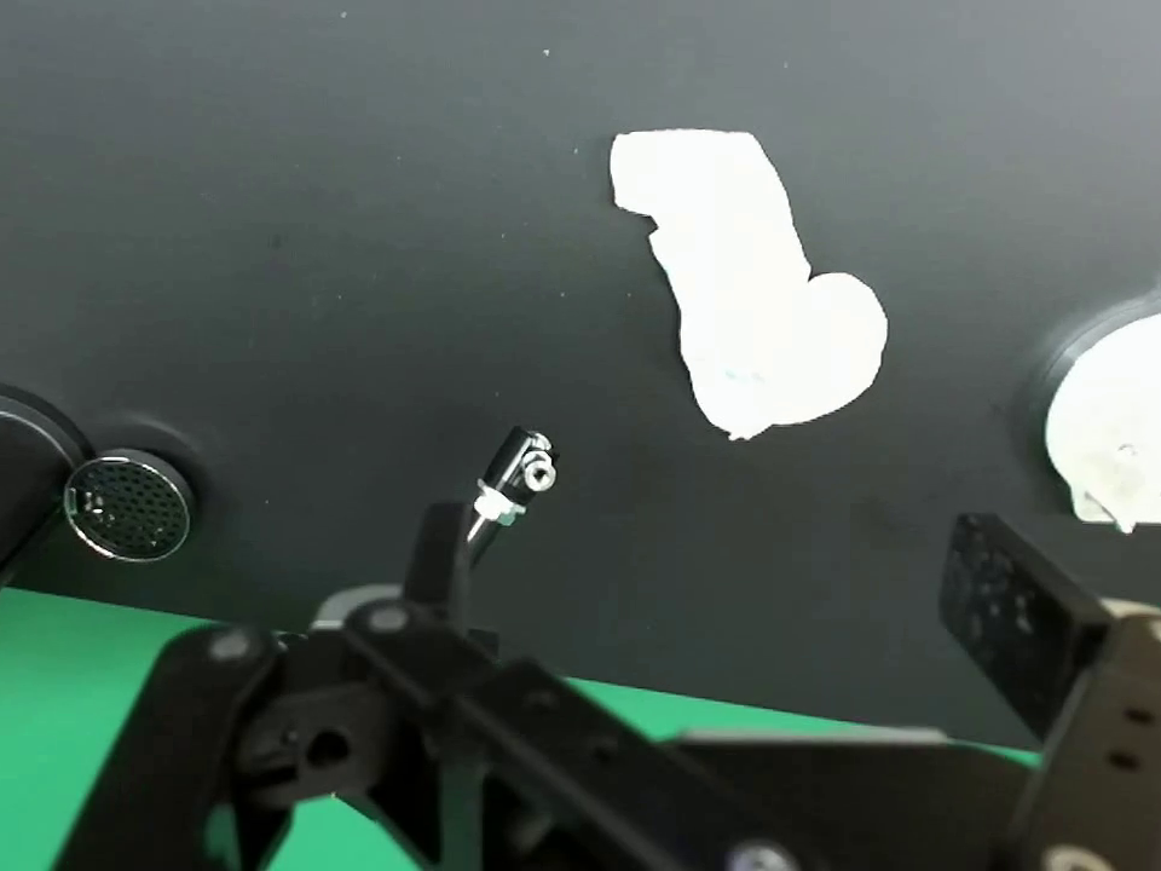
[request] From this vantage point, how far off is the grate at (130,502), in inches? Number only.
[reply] 25.4
